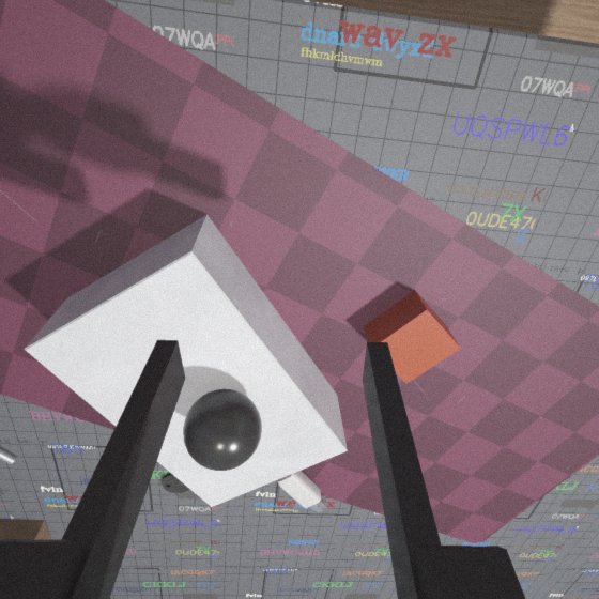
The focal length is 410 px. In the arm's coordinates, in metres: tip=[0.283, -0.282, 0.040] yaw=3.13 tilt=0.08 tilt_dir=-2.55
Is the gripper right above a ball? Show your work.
Ball: at (223, 430)
Going straight down, the gripper lands at: (273, 238)
Gap right in the picture ≈ -0.025 m
Gap up in the picture ≈ -0.060 m
Picture right, in the arm's axes = (cos(yaw), sin(yaw)) = (cos(3.13), sin(3.13)) = (-1.000, 0.012)
Picture up, in the arm's axes = (-sin(yaw), cos(yaw)) = (-0.012, -1.000)
Move = gap right * picture right + gap up * picture up = -0.025 * (-1.000, 0.012) + (-0.060) * (-0.012, -1.000) = (0.026, 0.060) m
Goal = tip + move = (0.283, -0.282) + (0.026, 0.060) = (0.309, -0.222) m
Length of the move = sqrt(0.026^2 + 0.060^2) = 0.065 m
Lined up (within 0.02 m)? 0.065 >= 0.02, so no
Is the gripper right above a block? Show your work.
Block: at (412, 336)
Going straight down, the gripper lands at: (273, 238)
Gap right in the picture ≈ 0.081 m
Gap up in the picture ≈ -0.054 m
Picture right, in the arm's axes = (cos(yaw), sin(yaw)) = (cos(3.13), sin(3.13)) = (-1.000, 0.012)
Picture up, in the arm's axes = (-sin(yaw), cos(yaw)) = (-0.012, -1.000)
Move = gap right * picture right + gap up * picture up = 0.081 * (-1.000, 0.012) + (-0.054) * (-0.012, -1.000) = (-0.080, 0.055) m
Goal = tip + move = (0.283, -0.282) + (-0.080, 0.055) = (0.203, -0.227) m
Length of the move = sqrt((-0.080)^2 + 0.055^2) = 0.097 m
Lined up (within 0.02 m)? 0.097 >= 0.02, so no
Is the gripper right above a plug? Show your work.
Plug: at (303, 491)
Going straight down, the gripper lands at: (273, 238)
Gap right in the picture ≈ 0.017 m
Gap up in the picture ≈ -0.211 m
Picture right, in the arm's axes = (cos(yaw), sin(yaw)) = (cos(3.13), sin(3.13)) = (-1.000, 0.012)
Picture up, in the arm's axes = (-sin(yaw), cos(yaw)) = (-0.012, -1.000)
Move = gap right * picture right + gap up * picture up = 0.017 * (-1.000, 0.012) + (-0.211) * (-0.012, -1.000) = (-0.014, 0.211) m
Goal = tip + move = (0.283, -0.282) + (-0.014, 0.211) = (0.269, -0.071) m
Length of the move = sqrt((-0.014)^2 + 0.211^2) = 0.211 m
Lined up (within 0.02 m)? 0.211 >= 0.02, so no
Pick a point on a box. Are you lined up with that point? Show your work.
Box: at (215, 352)
Going straight down, the gripper lands at: (273, 238)
Gap right in the picture ≈ -0.032 m
Gap up in the picture ≈ -0.041 m
Picture right, in the arm's axes = (cos(yaw), sin(yaw)) = (cos(3.13), sin(3.13)) = (-1.000, 0.012)
Picture up, in the arm's axes = (-sin(yaw), cos(yaw)) = (-0.012, -1.000)
Move = gap right * picture right + gap up * picture up = -0.032 * (-1.000, 0.012) + (-0.041) * (-0.012, -1.000) = (0.032, 0.041) m
Goal = tip + move = (0.283, -0.282) + (0.032, 0.041) = (0.315, -0.241) m
Length of the move = sqrt(0.032^2 + 0.041^2) = 0.052 m
Lined up (within 0.02 m)? 0.052 >= 0.02, so no
